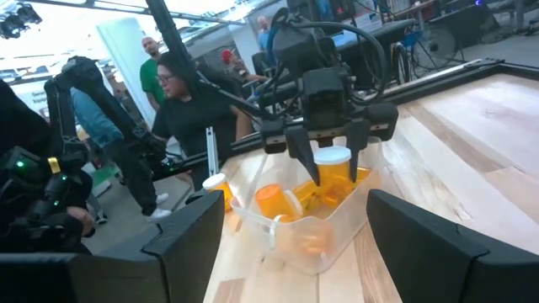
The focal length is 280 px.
Prompt: After going 30 cm forward, am I still short of the white cap at (331, 157)?
Response: no

Prompt: is the white cap at (331, 157) left of the jaws
Response: no

